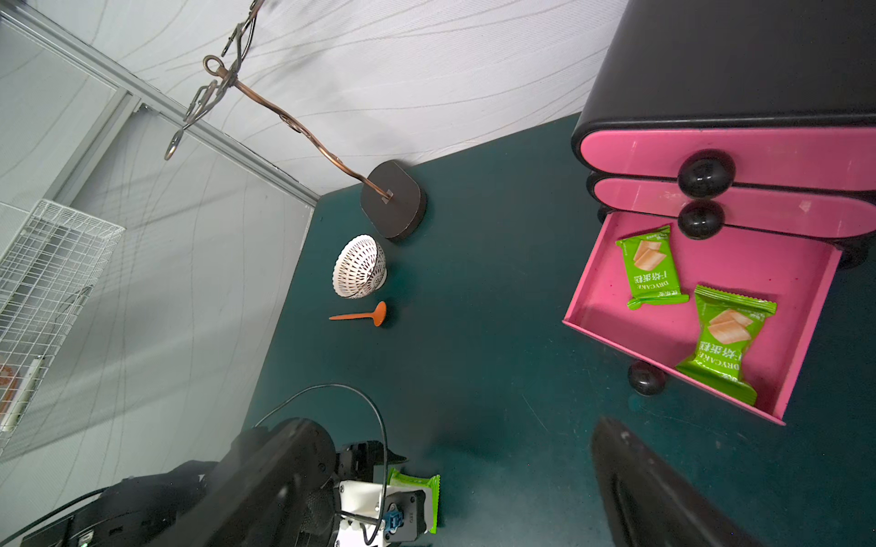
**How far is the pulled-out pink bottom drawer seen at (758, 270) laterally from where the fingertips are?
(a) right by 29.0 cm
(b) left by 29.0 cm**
a

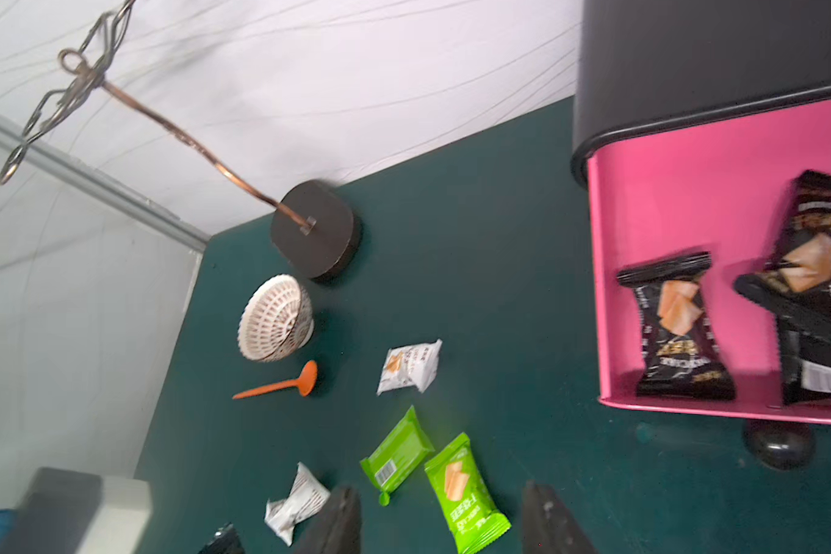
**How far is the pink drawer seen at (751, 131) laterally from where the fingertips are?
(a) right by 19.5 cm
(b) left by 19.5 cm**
a

